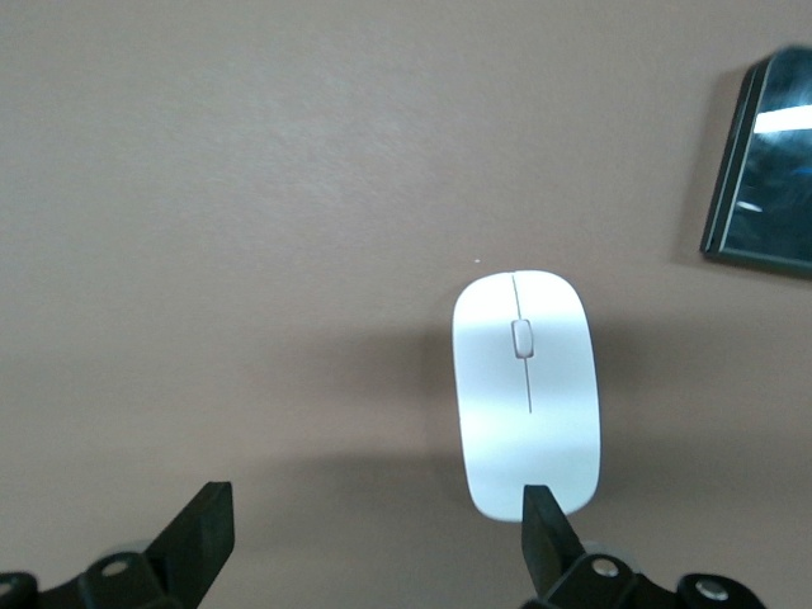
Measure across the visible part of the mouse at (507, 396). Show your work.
True span ≈ 5.7 cm
Edge pixels: (458, 401), (596, 388)
Span in pixels = √((596 − 458)² + (401 − 388)²) = 139 px
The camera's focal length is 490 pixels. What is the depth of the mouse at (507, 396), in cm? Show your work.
Distance from the camera = focal length × true span ÷ span in pixels = 490 × 5.7 ÷ 139 = 20.1 cm
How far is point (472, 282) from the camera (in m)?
0.219
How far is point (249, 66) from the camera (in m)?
0.209
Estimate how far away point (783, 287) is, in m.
0.215
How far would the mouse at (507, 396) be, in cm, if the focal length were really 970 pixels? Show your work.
Distance from the camera = focal length × true span ÷ span in pixels = 970 × 5.7 ÷ 139 = 39.8 cm
